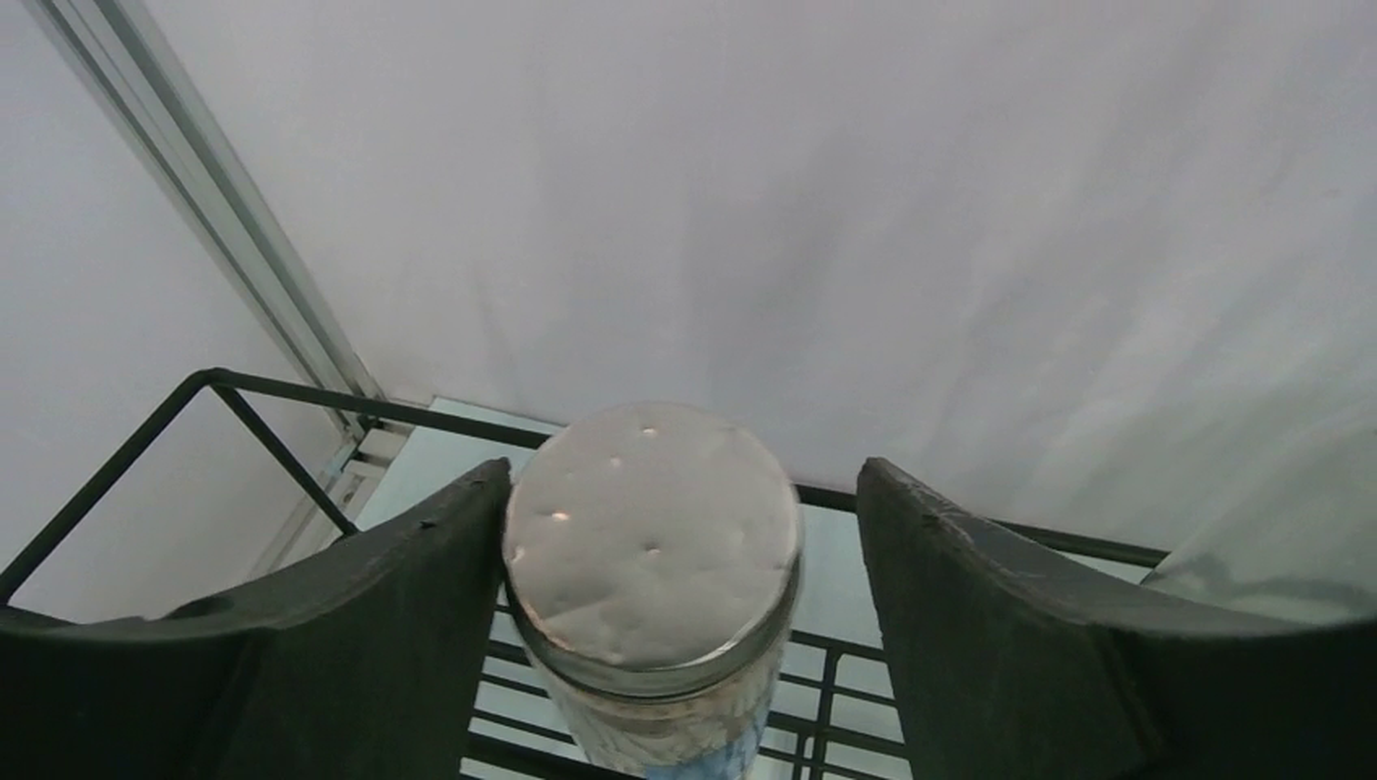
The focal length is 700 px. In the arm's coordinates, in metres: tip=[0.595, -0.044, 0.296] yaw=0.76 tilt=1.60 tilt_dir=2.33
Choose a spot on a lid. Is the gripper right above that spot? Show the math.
Lid: pixel (651, 511)
Where the gripper would land: (685, 480)
Gap right in the image ≈ -0.006 m
Gap up in the image ≈ -0.012 m
Image right, in the arm's axes = (cos(yaw), sin(yaw)) = (cos(0.76), sin(0.76)) = (0.725, 0.689)
Image up, in the arm's axes = (-sin(yaw), cos(yaw)) = (-0.689, 0.725)
Move = gap right × image right + gap up × image up = -0.006 × (0.725, 0.689) + (-0.012) × (-0.689, 0.725) = (0.004, -0.013) m
New position = tip + move = (0.595, -0.044) + (0.004, -0.013) = (0.599, -0.057) m
Length of the move = √(0.004² + (-0.013)²) = 0.014 m
Lined up (within 0.02 m)? 0.014 < 0.02, so yes
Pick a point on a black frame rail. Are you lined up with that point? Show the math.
Black frame rail: pixel (479, 429)
Where the gripper would land: (685, 480)
Gap right in the image ≈ -0.063 m
Gap up in the image ≈ 0.045 m
Image right, in the arm's axes = (cos(yaw), sin(yaw)) = (cos(0.76), sin(0.76)) = (0.725, 0.689)
Image up, in the arm's axes = (-sin(yaw), cos(yaw)) = (-0.689, 0.725)
Move = gap right × image right + gap up × image up = -0.063 × (0.725, 0.689) + 0.045 × (-0.689, 0.725) = (-0.077, -0.011) m
New position = tip + move = (0.595, -0.044) + (-0.077, -0.011) = (0.518, -0.055) m
Length of the move = √((-0.077)² + (-0.011)²) = 0.078 m
Lined up (within 0.02 m)? 0.078 ≥ 0.02, so no
